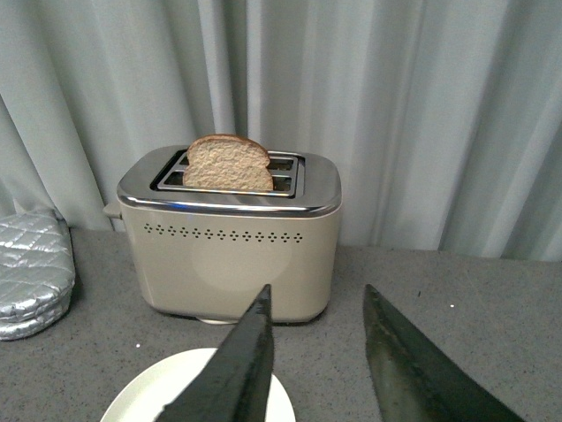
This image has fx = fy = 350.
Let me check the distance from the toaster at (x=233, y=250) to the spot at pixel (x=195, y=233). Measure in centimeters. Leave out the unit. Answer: 4.5
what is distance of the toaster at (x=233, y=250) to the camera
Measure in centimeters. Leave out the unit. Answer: 38.2
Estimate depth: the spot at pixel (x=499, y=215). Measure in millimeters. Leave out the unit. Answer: 563
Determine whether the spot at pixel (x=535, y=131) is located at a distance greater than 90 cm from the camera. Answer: no
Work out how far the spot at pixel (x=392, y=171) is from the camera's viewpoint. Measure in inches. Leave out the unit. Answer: 22.9
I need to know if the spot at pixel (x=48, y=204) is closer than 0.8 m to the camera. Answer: yes
